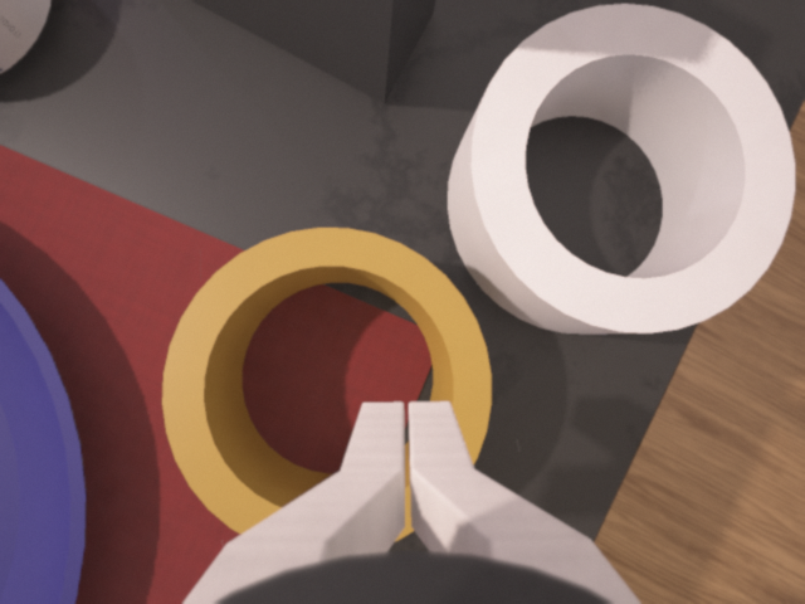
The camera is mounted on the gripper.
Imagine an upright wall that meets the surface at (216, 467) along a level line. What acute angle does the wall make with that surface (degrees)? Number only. 89
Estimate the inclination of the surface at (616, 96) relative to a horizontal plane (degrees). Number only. 90
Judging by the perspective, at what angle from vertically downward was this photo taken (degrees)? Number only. 6
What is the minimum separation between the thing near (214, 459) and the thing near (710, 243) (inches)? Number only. 0.7
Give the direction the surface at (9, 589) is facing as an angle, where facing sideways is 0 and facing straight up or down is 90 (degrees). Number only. 71
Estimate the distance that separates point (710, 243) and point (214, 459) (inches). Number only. 7.0
